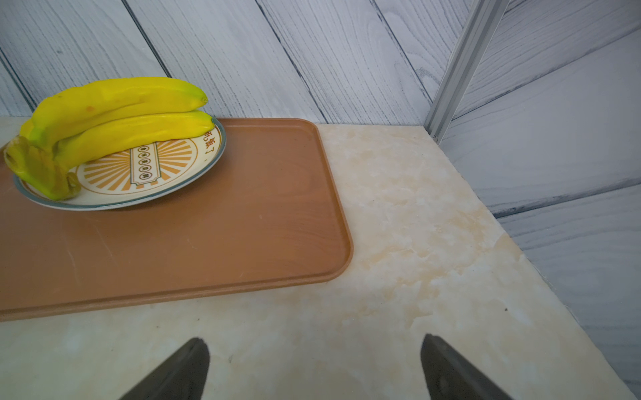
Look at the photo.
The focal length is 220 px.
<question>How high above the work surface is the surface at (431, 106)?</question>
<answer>3.4 cm.</answer>
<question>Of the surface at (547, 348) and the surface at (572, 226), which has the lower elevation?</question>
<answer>The surface at (547, 348).</answer>
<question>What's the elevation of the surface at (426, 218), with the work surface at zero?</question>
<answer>0.0 cm.</answer>
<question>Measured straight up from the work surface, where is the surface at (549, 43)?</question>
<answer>14.3 cm.</answer>
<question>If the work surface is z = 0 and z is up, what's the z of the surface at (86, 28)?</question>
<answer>9.6 cm.</answer>
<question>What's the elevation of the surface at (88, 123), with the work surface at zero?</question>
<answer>5.0 cm.</answer>
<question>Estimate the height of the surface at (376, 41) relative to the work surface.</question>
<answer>11.2 cm.</answer>
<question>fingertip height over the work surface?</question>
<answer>7.9 cm.</answer>
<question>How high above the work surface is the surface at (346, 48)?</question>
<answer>10.0 cm.</answer>
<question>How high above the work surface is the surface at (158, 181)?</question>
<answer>1.9 cm.</answer>
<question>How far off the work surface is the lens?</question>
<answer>18.2 cm.</answer>
